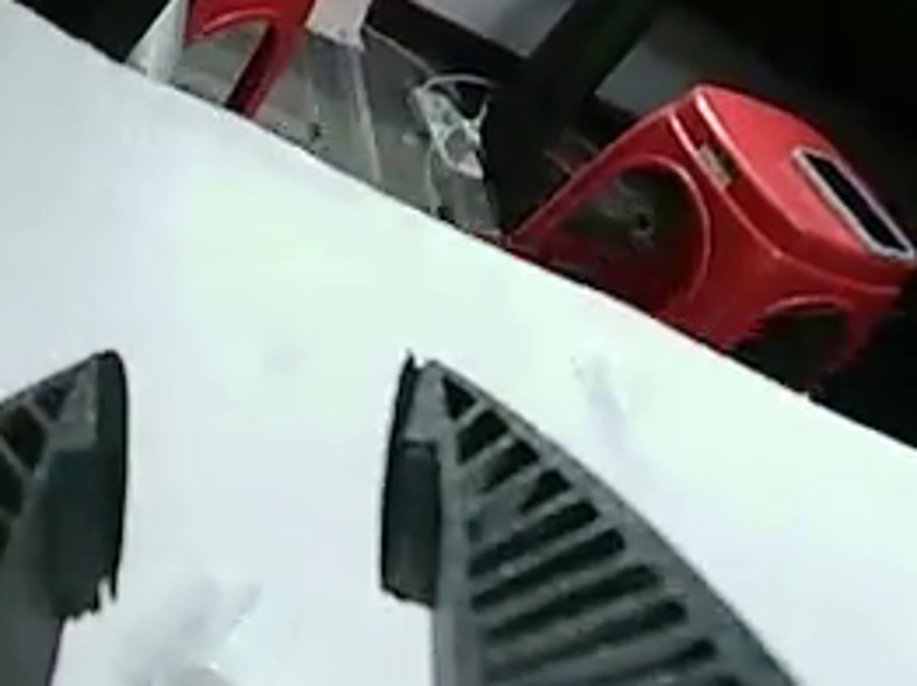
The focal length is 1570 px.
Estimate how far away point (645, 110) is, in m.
2.183
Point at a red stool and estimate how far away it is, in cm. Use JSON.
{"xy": [719, 218], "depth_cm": 162.4}
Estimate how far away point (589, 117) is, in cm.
217.4
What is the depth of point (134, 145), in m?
0.488
